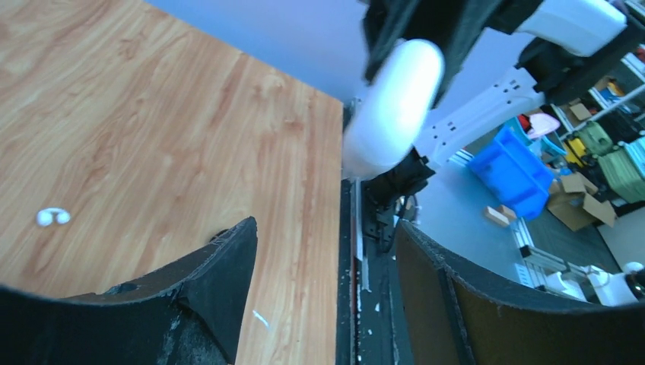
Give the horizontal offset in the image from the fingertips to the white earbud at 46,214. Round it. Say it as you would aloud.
left by thirty-one centimetres
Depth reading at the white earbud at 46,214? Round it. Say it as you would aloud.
thirty-six centimetres
